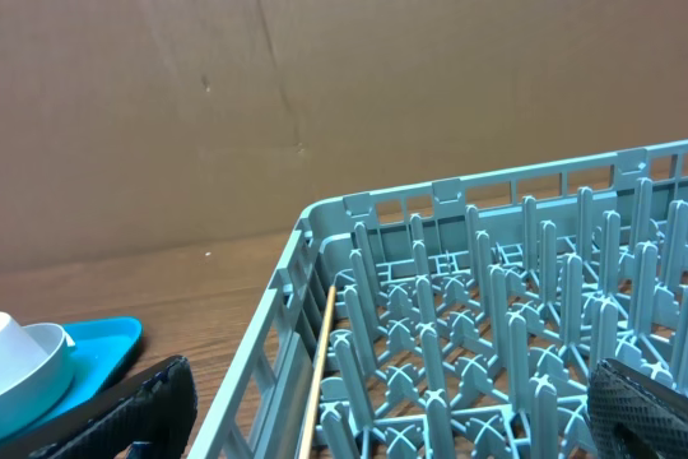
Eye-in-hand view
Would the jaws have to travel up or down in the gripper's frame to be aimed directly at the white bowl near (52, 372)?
Move the gripper down.
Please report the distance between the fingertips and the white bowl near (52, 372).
The gap is 41.8 cm.
